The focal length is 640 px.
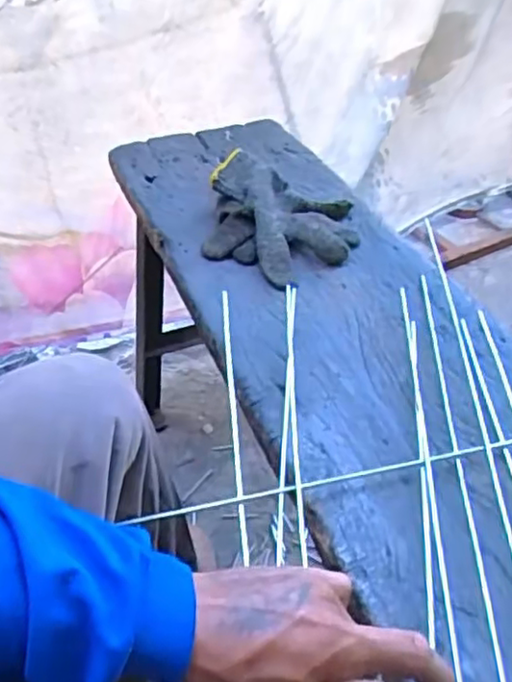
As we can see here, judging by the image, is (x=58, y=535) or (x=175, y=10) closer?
(x=58, y=535)

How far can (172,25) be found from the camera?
1008 mm

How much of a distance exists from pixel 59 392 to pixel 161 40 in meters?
0.806

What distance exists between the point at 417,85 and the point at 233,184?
778mm

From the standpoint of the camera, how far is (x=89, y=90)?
999 millimetres

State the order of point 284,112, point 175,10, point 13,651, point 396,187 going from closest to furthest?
point 13,651 < point 175,10 < point 284,112 < point 396,187

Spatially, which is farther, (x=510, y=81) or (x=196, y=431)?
(x=510, y=81)

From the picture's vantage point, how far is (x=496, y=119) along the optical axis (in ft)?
4.608

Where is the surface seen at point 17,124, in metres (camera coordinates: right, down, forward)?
(-0.374, -0.339, 0.985)

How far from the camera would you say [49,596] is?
30.0 cm

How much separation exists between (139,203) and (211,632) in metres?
0.527

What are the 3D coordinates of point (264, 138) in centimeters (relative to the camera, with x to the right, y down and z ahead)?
(1.1, -27.2, 84.9)

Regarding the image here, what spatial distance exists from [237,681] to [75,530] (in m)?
0.107

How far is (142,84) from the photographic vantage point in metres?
1.034

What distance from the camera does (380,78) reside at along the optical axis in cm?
116.6

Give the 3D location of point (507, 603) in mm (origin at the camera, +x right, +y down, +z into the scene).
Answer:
(151, 157, 399)

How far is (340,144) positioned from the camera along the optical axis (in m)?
1.178

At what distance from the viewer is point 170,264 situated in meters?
0.667

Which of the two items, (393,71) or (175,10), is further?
(393,71)

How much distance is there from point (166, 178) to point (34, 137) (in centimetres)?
34.0

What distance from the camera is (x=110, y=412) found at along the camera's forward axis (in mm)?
389

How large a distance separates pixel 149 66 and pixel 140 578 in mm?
909

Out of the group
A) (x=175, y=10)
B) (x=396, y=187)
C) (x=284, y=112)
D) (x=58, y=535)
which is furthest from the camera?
(x=396, y=187)
